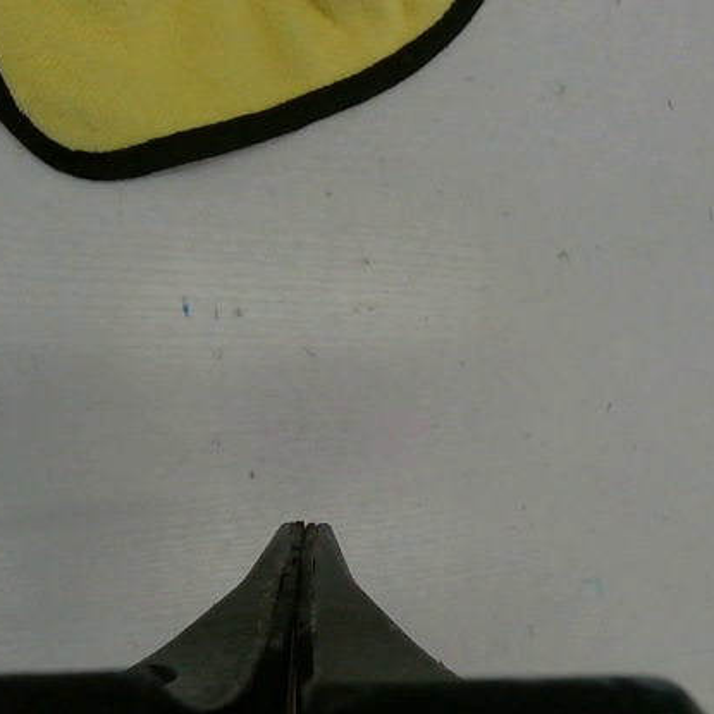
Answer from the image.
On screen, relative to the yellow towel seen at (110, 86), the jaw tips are lower.
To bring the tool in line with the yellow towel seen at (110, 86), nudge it left.
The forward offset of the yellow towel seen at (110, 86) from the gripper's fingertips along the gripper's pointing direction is 13.8 cm.
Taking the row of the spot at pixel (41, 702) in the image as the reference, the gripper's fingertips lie above it.
